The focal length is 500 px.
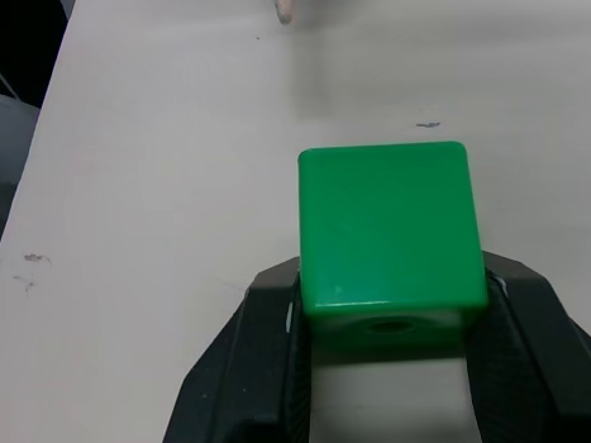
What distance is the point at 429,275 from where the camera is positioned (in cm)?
7.3

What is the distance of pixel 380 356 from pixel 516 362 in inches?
1.36

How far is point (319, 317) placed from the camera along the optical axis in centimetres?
7.5

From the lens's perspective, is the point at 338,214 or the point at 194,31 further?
the point at 194,31

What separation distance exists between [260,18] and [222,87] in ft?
0.097

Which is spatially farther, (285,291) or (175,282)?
(175,282)

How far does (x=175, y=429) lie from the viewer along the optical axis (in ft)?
0.196

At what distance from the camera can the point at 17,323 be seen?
0.113m

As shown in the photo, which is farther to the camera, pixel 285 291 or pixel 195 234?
pixel 195 234

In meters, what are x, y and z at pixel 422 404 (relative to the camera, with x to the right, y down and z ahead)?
(0.023, 0.034, 0.089)

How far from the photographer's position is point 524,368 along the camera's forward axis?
61 mm

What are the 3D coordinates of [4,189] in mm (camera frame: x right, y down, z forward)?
(-172, -19, 305)

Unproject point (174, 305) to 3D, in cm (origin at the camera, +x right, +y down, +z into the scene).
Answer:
(-2.6, 1.8, 10.9)

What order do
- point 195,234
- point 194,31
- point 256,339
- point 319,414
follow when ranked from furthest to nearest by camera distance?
1. point 194,31
2. point 195,234
3. point 319,414
4. point 256,339

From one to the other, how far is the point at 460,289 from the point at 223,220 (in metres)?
0.063

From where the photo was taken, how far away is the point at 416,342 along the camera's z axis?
9.0cm

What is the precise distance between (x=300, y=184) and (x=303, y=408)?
0.115 ft

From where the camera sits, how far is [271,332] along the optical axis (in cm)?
6.8

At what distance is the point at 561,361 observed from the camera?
59 mm

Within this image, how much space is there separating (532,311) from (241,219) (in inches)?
2.76

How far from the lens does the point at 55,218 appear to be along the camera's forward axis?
126 millimetres

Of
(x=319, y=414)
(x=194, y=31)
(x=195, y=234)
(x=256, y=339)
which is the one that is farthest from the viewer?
(x=194, y=31)

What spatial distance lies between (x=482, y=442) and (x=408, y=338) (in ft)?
0.073
